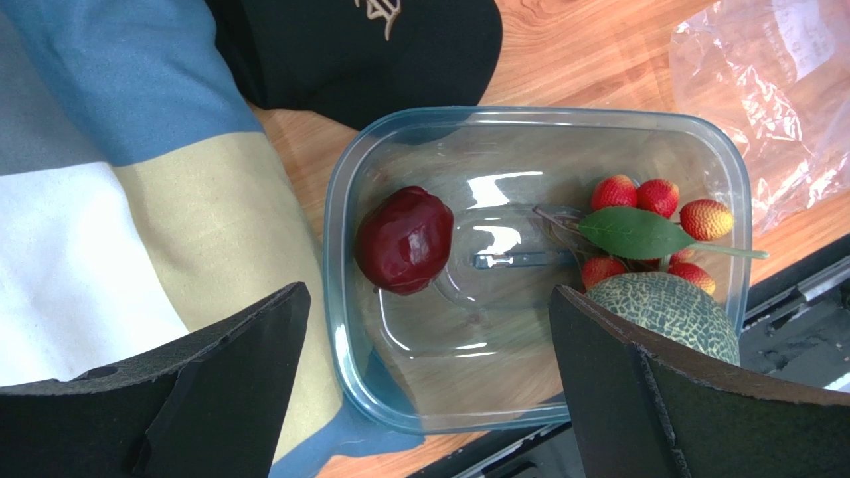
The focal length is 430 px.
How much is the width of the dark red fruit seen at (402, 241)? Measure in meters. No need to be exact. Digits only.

0.08

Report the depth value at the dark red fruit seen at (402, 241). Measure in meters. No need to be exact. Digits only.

0.33

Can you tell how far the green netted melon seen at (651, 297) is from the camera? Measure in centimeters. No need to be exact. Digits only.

30

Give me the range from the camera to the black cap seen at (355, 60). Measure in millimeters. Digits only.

316

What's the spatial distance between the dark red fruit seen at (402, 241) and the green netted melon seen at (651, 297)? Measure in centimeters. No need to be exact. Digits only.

18

